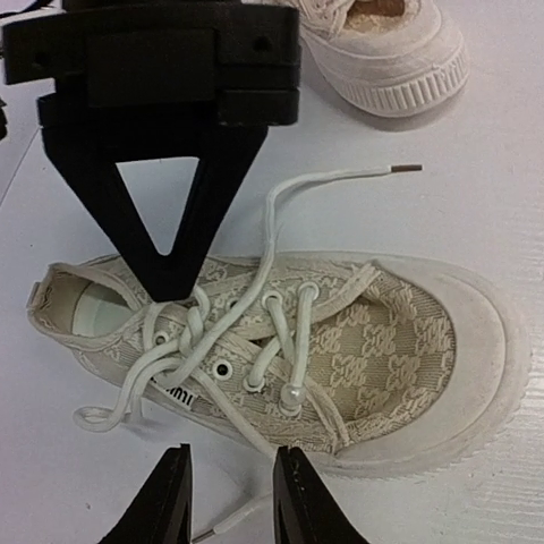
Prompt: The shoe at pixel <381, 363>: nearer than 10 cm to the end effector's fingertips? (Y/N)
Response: Y.

